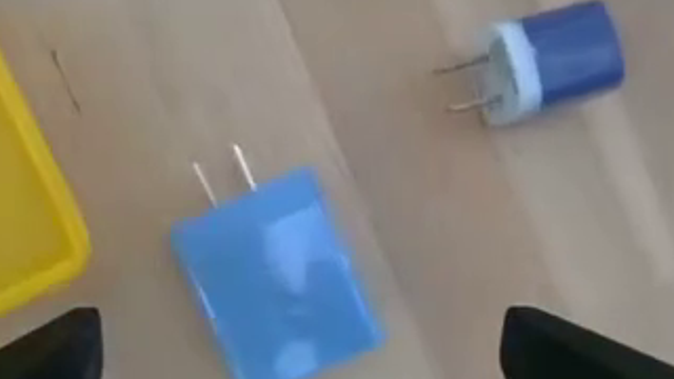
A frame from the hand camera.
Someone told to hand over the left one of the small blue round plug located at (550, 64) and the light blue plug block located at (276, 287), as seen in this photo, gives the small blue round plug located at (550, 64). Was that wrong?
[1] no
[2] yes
2
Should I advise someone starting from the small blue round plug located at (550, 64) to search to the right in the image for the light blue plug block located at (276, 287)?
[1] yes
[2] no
2
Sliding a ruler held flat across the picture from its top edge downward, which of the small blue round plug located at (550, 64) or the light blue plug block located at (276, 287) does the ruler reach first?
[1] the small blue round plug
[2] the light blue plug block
1
